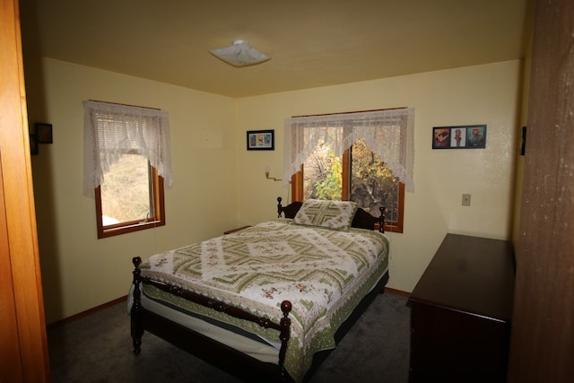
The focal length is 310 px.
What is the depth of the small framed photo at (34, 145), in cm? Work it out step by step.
Endpoints: (33, 133), (34, 155)
Actual size ≈ 18.3 cm
Size in pixels = √((34 - 33)² + (155 - 133)²) = 22 px
Distance = focal length × actual size / size in pixels = 310 × 18.3 / 22 = 257.9 cm
